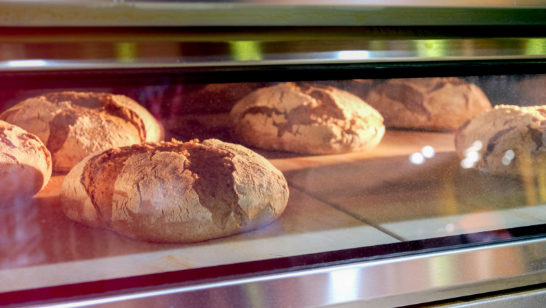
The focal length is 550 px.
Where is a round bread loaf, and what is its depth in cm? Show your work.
Location: (174, 190)
Opposite edges: (61, 190), (286, 190)
Span in pixels = 286 - 61 = 225 px
True span ≈ 24.0 cm
Distance from the camera = focal length * true span / span in pixels = 550 * 24.0 / 225 = 58.7 cm
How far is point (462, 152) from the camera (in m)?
0.648
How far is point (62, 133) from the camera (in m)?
0.706
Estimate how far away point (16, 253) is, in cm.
50.2
